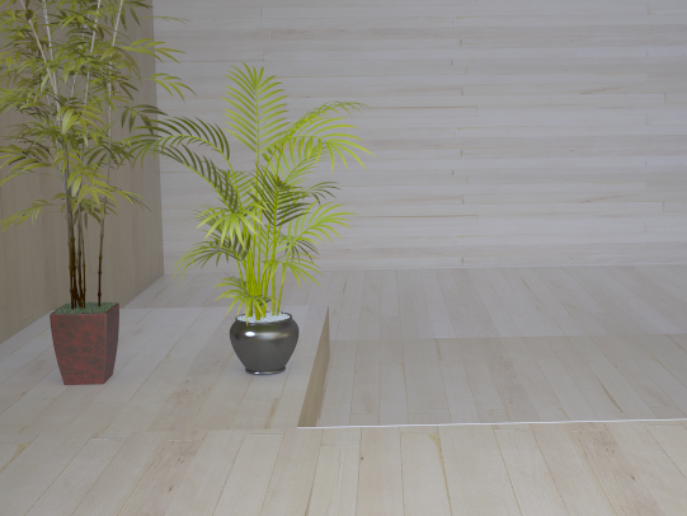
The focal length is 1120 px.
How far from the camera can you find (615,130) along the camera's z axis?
321 inches

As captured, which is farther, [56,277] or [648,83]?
[648,83]

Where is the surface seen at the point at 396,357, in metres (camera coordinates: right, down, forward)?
(0.27, 0.49, 5.56)

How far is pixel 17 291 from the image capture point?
16.8ft

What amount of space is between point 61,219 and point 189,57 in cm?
271

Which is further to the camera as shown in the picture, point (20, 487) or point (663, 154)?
point (663, 154)

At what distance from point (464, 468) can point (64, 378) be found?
1.70 metres

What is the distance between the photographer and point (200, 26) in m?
8.17

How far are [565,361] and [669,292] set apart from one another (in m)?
2.04

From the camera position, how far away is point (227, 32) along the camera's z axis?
817 cm

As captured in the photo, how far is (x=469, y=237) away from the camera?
8313 millimetres

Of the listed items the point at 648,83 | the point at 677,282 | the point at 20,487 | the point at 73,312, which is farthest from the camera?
the point at 648,83

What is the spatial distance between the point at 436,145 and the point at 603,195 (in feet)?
4.27

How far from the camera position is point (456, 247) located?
27.3 ft

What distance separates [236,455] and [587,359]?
8.56ft

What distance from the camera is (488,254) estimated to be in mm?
8328

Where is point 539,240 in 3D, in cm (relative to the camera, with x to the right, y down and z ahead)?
(146, -13, 830)

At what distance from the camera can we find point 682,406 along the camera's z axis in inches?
180

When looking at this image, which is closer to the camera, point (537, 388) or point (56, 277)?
point (537, 388)

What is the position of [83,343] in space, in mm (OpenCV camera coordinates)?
(-926, 306, 4097)

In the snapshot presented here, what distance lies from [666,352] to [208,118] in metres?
4.06

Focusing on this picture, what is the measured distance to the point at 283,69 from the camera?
819cm

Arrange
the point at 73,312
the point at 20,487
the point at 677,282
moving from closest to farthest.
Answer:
the point at 20,487 < the point at 73,312 < the point at 677,282
